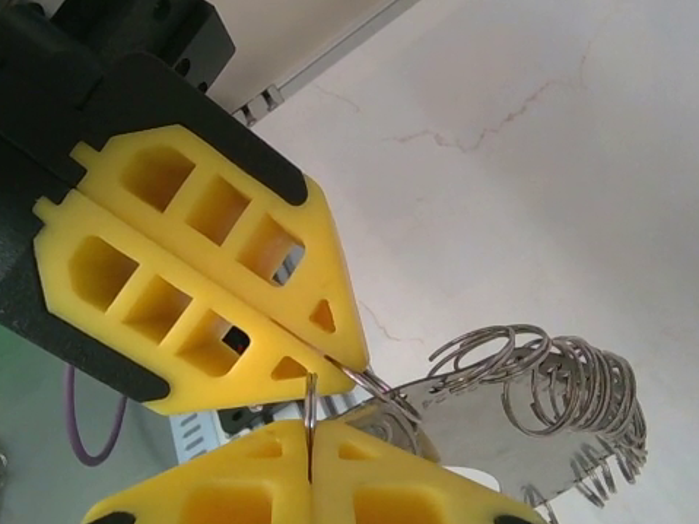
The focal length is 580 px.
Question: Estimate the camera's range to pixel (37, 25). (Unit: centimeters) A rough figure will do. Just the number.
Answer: 9

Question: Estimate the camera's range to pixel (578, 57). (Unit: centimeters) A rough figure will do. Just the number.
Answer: 46

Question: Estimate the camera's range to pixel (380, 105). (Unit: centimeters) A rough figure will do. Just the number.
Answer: 53

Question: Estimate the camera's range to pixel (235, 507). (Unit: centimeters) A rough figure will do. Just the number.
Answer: 7

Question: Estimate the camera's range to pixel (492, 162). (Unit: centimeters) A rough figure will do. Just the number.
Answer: 45

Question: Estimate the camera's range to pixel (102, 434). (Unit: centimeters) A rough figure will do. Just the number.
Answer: 49

